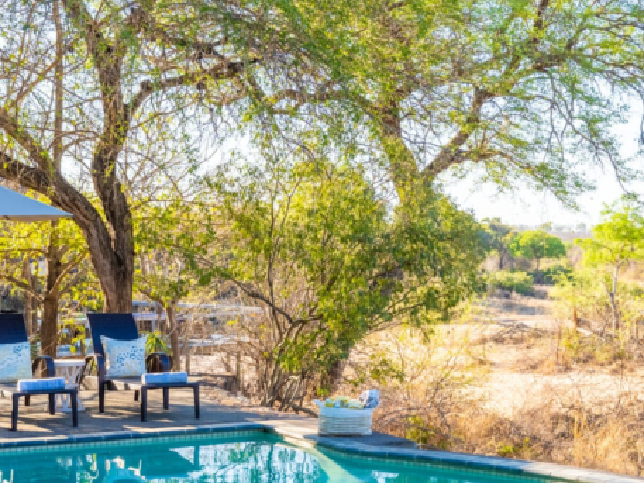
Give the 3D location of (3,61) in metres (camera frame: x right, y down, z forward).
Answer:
(-2.64, -1.50, 8.36)

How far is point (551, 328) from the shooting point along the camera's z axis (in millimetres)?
21631

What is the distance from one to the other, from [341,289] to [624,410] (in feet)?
11.1

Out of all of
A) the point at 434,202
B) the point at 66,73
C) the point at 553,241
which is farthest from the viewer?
the point at 553,241

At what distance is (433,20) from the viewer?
404 inches

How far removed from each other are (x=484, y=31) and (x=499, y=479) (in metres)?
5.04

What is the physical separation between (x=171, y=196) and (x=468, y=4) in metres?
3.81

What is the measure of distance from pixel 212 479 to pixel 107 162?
12.2ft

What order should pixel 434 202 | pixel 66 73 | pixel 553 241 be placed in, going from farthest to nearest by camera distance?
1. pixel 553 241
2. pixel 434 202
3. pixel 66 73

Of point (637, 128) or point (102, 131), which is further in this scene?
point (637, 128)

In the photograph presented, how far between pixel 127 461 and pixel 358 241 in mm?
3088

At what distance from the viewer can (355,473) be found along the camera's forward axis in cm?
784

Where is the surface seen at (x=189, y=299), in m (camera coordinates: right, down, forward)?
(-1.55, 0.68, 11.81)

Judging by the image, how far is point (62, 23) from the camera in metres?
8.22

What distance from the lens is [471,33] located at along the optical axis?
10695 mm

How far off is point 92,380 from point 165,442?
3.16m

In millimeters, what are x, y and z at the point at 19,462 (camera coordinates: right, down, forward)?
(-2359, 1723, 7856)

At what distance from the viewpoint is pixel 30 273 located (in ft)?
40.1

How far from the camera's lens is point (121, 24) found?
8068mm

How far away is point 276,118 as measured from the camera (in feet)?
30.0

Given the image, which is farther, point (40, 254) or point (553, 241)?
point (553, 241)

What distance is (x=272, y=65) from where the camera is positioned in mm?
8663

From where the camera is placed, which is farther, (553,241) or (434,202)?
(553,241)
